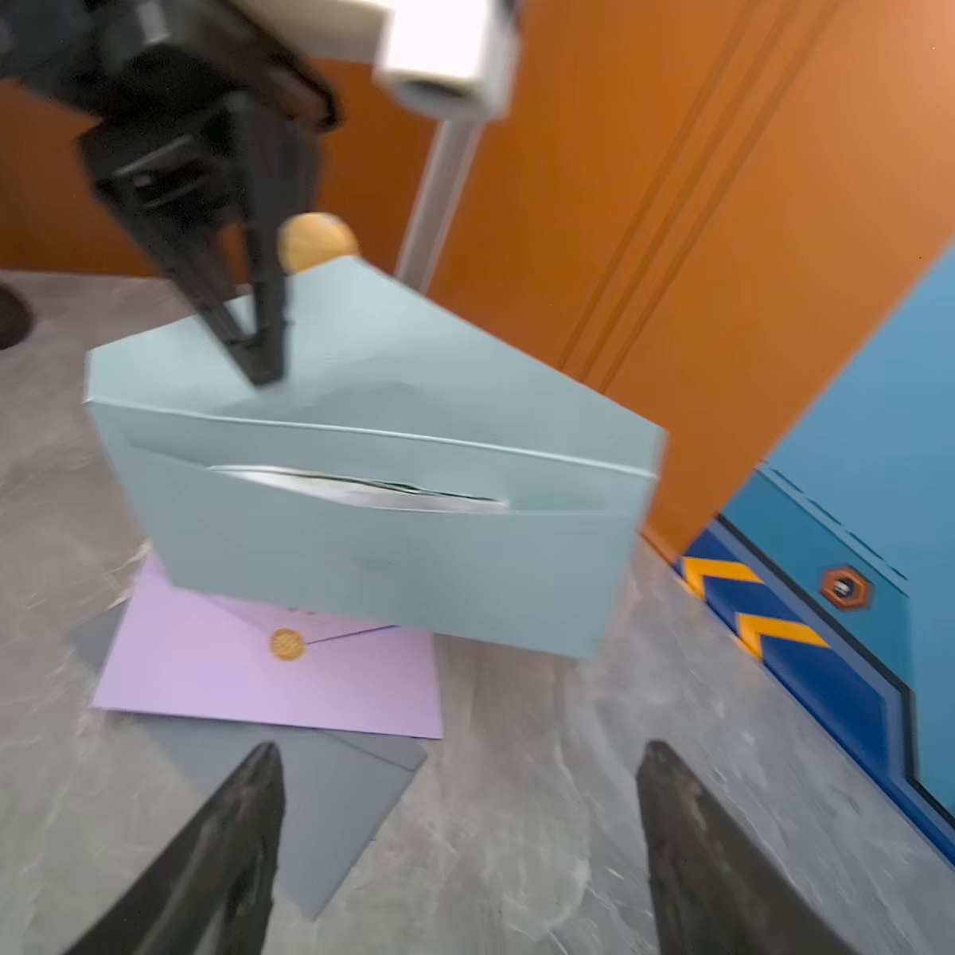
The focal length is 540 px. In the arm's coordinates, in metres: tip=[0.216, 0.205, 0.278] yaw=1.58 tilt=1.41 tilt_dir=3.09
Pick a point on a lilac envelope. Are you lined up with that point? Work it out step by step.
Lilac envelope: pixel (193, 661)
Where the gripper would land if lowered straight down: below the picture
Gap right in the picture: about -0.088 m
Gap up in the picture: about 0.158 m
Picture right, in the arm's axes = (cos(yaw), sin(yaw)) = (cos(1.58), sin(1.58)) = (-0.009, 1.000)
Picture up, in the arm's axes = (-sin(yaw), cos(yaw)) = (-1.000, -0.009)
Move = gap right * picture right + gap up * picture up = -0.088 * (-0.009, 1.000) + 0.158 * (-1.000, -0.009) = (-0.157, -0.089) m
Goal = tip + move = (0.216, 0.205) + (-0.157, -0.089) = (0.059, 0.116) m
Length of the move = sqrt((-0.157)^2 + (-0.089)^2) = 0.180 m
Lined up (within 0.02 m)? 0.180 >= 0.02, so no
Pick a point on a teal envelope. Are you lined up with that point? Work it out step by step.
Teal envelope: pixel (406, 403)
Where the gripper would land if lowered straight down: below the picture
Gap right in the picture: about -0.021 m
Gap up in the picture: about 0.125 m
Picture right, in the arm's axes = (cos(yaw), sin(yaw)) = (cos(1.58), sin(1.58)) = (-0.009, 1.000)
Picture up, in the arm's axes = (-sin(yaw), cos(yaw)) = (-1.000, -0.009)
Move = gap right * picture right + gap up * picture up = -0.021 * (-0.009, 1.000) + 0.125 * (-1.000, -0.009) = (-0.125, -0.022) m
Goal = tip + move = (0.216, 0.205) + (-0.125, -0.022) = (0.091, 0.183) m
Length of the move = sqrt((-0.125)^2 + (-0.022)^2) = 0.127 m
Lined up (within 0.02 m)? 0.127 >= 0.02, so no
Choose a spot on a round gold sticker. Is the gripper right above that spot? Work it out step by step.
Round gold sticker: pixel (289, 645)
Where the gripper would land if lowered straight down: below the picture
Gap right in the picture: about -0.033 m
Gap up in the picture: about 0.185 m
Picture right, in the arm's axes = (cos(yaw), sin(yaw)) = (cos(1.58), sin(1.58)) = (-0.009, 1.000)
Picture up, in the arm's axes = (-sin(yaw), cos(yaw)) = (-1.000, -0.009)
Move = gap right * picture right + gap up * picture up = -0.033 * (-0.009, 1.000) + 0.185 * (-1.000, -0.009) = (-0.185, -0.035) m
Goal = tip + move = (0.216, 0.205) + (-0.185, -0.035) = (0.031, 0.170) m
Length of the move = sqrt((-0.185)^2 + (-0.035)^2) = 0.188 m
Lined up (within 0.02 m)? 0.188 >= 0.02, so no
